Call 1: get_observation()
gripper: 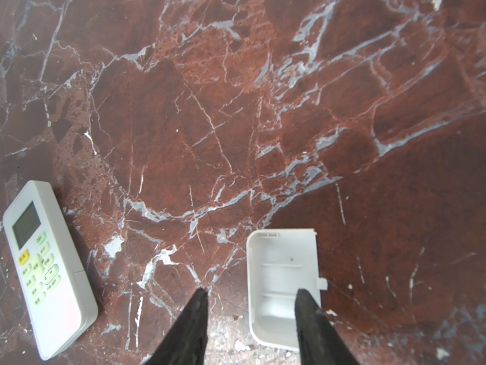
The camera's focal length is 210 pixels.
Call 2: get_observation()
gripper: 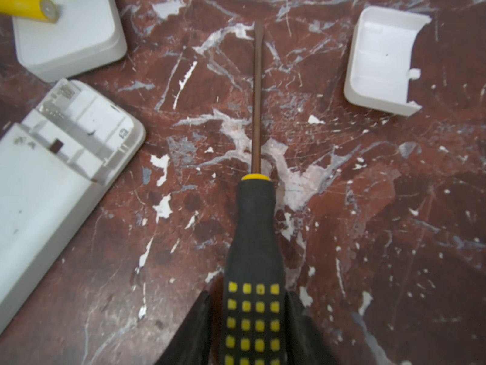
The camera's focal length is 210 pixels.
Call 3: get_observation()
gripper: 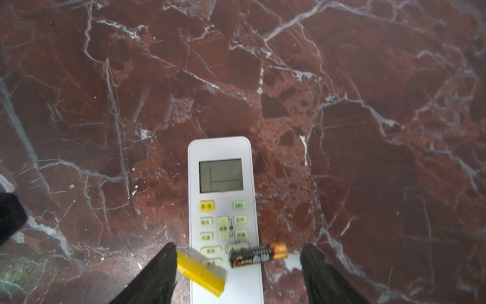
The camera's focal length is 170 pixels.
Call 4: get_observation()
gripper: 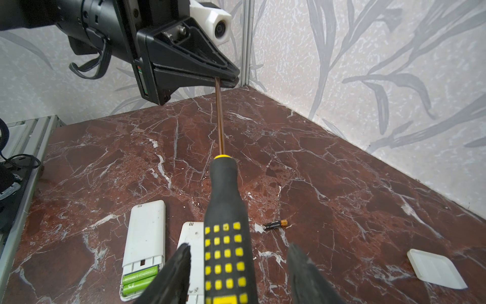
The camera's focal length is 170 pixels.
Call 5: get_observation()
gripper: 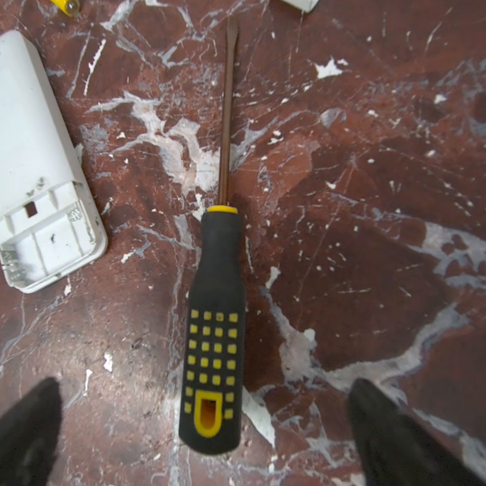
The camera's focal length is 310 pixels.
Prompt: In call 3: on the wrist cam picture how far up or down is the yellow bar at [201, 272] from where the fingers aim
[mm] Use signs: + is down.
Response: +40

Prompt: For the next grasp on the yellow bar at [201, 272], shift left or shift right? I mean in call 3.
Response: left

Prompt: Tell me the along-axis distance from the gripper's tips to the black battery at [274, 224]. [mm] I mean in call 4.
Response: 146

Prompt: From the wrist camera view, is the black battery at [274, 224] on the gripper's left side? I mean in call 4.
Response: No.

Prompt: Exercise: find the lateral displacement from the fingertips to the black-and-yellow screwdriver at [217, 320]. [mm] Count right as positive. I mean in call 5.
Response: +8

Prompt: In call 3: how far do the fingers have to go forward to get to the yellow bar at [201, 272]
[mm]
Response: 13

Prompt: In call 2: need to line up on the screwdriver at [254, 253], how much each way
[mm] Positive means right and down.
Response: [+5, -28]

